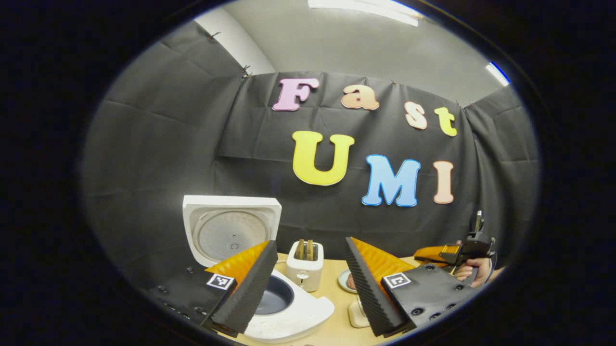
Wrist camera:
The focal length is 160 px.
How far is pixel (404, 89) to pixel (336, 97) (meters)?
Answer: ~0.562 m
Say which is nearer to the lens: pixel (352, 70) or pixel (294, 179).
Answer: pixel (294, 179)
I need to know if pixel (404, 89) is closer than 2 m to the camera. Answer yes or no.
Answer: yes
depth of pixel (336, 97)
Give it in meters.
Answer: ~0.893 m
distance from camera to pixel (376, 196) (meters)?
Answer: ~0.805 m
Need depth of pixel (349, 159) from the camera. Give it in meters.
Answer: ~0.846 m
